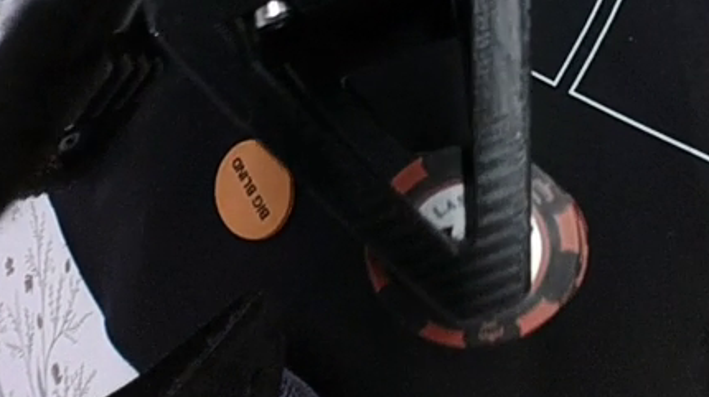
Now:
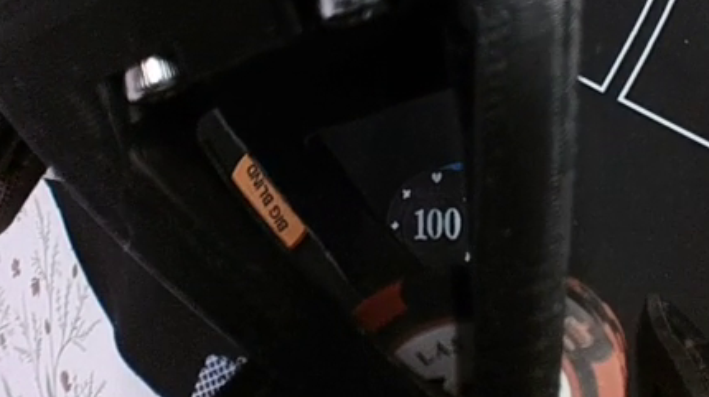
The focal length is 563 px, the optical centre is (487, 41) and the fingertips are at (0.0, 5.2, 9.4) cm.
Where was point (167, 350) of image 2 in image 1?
[154, 335]
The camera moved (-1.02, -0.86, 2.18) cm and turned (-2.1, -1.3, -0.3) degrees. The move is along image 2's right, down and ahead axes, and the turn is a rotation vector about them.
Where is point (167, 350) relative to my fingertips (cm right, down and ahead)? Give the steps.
Same point in image 1: (154, 335)
Lens distortion: large, but it mostly cancels out here
Without the rotation = (154, 335) rotated by (2.1, 1.3, 0.3) degrees = (175, 304)
Parallax in y = 304 - 350 = -46 px
Pixels from centre = 304 - 41 = 263 px
Depth = (focal length · move down - pixels from centre · move ahead) / parallax = (563 · (-0.86) - 263 · 2.18) / (-46) = (-484.18 - 573.34) / (-46) = -1057.52 / (-46) = 23.0 cm
Right of the camera ≈ -16.7 cm
Down from the camera ≈ 16.1 cm
Offset = (right, down, depth) - fingertips = (-16.7, 16.1, 23.0) - (0.0, 5.2, 9.4) = (-16.7, 10.9, 13.6) cm
Between the fingers? no
